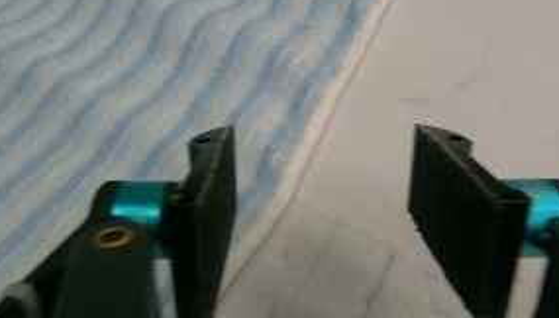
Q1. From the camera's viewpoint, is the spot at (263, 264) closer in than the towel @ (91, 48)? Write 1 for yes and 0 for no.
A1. 1

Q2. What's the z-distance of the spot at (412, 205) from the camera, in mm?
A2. About 106 millimeters

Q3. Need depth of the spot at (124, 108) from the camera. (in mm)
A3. About 171 millimeters

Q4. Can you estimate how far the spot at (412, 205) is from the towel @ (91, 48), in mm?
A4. About 161 millimeters

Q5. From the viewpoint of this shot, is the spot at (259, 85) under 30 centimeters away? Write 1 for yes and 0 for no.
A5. 1

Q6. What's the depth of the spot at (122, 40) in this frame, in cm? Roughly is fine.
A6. About 20 centimeters

